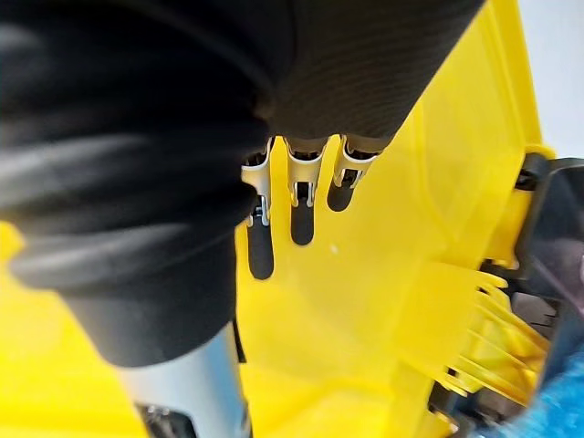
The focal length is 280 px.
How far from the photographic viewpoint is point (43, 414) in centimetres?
12.9

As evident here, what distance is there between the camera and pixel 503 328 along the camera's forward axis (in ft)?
0.662

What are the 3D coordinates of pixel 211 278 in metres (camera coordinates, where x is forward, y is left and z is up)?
(0.060, 0.016, -0.011)

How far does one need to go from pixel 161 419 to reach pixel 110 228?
1.85 inches

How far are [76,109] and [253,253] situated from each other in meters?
0.120

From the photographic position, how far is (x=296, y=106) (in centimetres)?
6.5

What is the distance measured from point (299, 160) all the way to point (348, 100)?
0.199 ft

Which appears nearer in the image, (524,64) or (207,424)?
(207,424)

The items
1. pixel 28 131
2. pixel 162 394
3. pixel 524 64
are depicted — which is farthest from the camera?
pixel 524 64

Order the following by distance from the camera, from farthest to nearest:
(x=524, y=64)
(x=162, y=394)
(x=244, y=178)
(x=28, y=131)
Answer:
(x=524, y=64)
(x=244, y=178)
(x=162, y=394)
(x=28, y=131)

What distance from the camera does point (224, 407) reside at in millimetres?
71

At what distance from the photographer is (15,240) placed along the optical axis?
0.116 m

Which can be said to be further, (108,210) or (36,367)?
(36,367)

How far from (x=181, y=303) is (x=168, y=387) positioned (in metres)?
0.021

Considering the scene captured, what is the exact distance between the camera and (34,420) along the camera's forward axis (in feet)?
0.422

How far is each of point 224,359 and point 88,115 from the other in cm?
5.8

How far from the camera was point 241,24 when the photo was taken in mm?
40

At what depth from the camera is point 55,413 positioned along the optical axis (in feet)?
0.426

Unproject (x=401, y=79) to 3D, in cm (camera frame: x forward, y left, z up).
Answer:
(6.0, -2.6, 3.3)

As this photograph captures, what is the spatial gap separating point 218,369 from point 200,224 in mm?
38

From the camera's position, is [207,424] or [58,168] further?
[207,424]

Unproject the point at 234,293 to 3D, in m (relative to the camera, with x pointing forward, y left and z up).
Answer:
(0.070, 0.013, -0.016)

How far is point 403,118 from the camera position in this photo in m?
0.078
